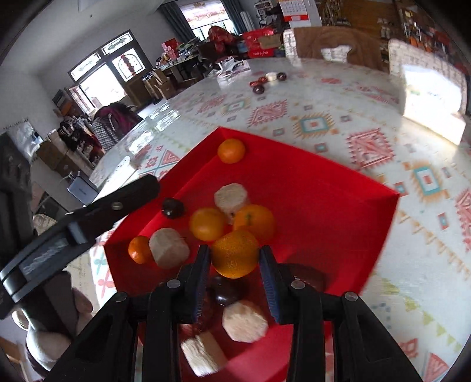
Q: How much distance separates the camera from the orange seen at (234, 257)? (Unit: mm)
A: Roughly 109 millimetres from the viewpoint.
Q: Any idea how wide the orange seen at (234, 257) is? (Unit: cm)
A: It's about 3 centimetres across.
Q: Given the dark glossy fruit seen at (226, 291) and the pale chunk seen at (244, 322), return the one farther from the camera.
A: The dark glossy fruit is the farther one.
